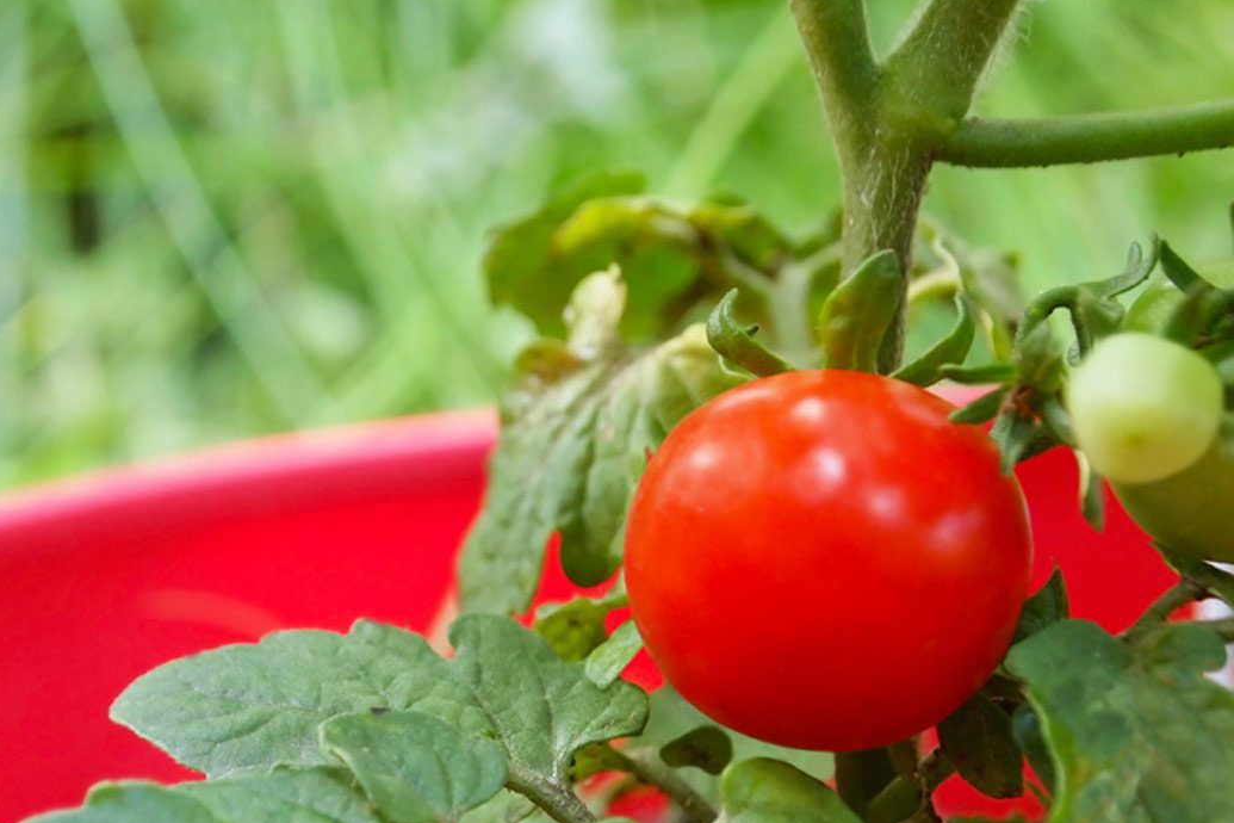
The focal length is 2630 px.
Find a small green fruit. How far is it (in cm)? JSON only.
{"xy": [1143, 406], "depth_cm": 15.9}
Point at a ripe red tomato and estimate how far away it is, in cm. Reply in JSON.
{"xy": [828, 559], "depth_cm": 17.2}
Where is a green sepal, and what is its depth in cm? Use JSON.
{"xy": [861, 311], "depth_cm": 18.3}
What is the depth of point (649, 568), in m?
0.180
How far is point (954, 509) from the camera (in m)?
0.172
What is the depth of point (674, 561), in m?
0.178
